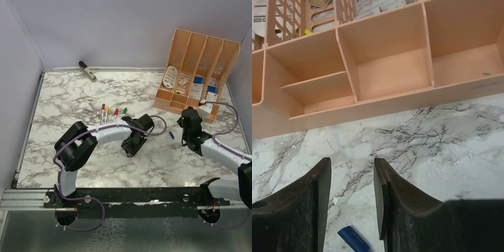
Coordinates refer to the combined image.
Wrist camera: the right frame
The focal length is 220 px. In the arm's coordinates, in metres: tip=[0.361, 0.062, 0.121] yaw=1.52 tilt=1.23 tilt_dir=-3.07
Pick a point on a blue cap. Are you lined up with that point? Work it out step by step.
Blue cap: pixel (355, 243)
Spot straight below the gripper: (385, 180)
Offset right in the image ≈ -0.033 m
Offset up in the image ≈ -0.064 m
Image right, in the arm's axes = (cos(yaw), sin(yaw)) = (cos(1.52), sin(1.52)) = (0.051, 0.999)
Image up, in the arm's axes = (-sin(yaw), cos(yaw)) = (-0.999, 0.051)
Move = offset right · image right + offset up · image up = -0.033 · (0.051, 0.999) + (-0.064) · (-0.999, 0.051) = (0.062, -0.036) m
New position = tip + move = (0.361, 0.062) + (0.062, -0.036) = (0.423, 0.026) m
Distance to move = √(0.062² + (-0.036)²) = 0.072 m
Lined up (within 0.02 m)? 0.072 ≥ 0.02, so no
